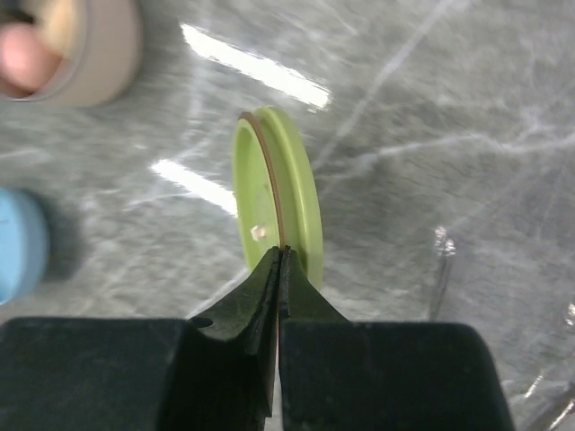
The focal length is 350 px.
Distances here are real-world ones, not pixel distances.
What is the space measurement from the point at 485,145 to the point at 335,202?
111 mm

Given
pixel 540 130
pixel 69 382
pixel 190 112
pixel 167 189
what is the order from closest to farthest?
pixel 69 382 < pixel 540 130 < pixel 190 112 < pixel 167 189

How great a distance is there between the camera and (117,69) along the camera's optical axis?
0.871ft

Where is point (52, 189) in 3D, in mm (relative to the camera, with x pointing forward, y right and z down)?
(335, -231, -24)

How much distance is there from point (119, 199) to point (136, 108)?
3.30 inches

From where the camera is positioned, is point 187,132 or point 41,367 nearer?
point 41,367

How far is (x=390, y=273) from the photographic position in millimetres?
273

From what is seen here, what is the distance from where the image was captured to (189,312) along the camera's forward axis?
326 mm

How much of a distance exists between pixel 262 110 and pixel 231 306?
0.104 meters

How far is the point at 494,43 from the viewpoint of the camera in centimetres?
22.5

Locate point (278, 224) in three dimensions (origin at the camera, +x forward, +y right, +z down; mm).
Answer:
(145, -6, 4)

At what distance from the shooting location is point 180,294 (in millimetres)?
325

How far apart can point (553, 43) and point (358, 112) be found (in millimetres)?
125

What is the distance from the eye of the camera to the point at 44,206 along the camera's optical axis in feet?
1.121

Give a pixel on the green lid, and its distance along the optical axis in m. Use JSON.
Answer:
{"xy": [274, 202], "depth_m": 0.147}

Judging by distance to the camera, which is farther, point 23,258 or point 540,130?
point 23,258

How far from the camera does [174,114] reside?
0.946 feet

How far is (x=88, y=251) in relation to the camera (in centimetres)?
34.0
